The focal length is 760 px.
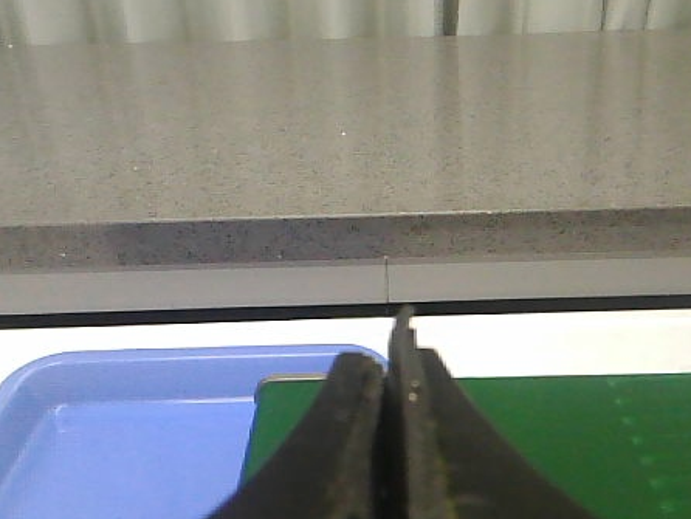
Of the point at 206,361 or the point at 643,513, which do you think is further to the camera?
the point at 206,361

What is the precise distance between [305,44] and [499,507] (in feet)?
3.69

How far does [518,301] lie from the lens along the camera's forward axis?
2.057 ft

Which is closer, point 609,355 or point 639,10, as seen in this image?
point 609,355

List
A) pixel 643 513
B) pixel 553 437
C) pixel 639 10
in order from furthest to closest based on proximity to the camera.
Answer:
pixel 639 10 → pixel 553 437 → pixel 643 513

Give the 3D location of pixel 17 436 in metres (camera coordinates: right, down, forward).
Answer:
(-0.211, 0.113, 0.512)

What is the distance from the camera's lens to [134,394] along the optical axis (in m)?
0.55

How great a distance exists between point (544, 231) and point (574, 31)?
26.20 inches

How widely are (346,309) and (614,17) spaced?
2.505 feet

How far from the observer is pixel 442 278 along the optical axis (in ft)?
2.03

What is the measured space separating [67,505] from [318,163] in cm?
35.2

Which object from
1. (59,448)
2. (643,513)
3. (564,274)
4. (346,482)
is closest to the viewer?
(346,482)

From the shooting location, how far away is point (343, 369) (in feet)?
0.36

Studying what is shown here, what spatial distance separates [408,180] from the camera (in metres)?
0.65

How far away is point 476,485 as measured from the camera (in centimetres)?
7.8

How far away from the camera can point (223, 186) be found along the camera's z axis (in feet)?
2.15

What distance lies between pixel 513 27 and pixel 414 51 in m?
0.19

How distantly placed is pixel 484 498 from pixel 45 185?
668mm

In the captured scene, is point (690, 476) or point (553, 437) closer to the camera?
point (690, 476)

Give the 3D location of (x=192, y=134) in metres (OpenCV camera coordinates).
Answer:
(-0.157, -0.129, 0.787)

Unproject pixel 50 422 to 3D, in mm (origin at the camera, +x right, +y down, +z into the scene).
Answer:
(-200, 110, 537)

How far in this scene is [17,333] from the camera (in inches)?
25.33

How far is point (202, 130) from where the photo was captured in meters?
0.80
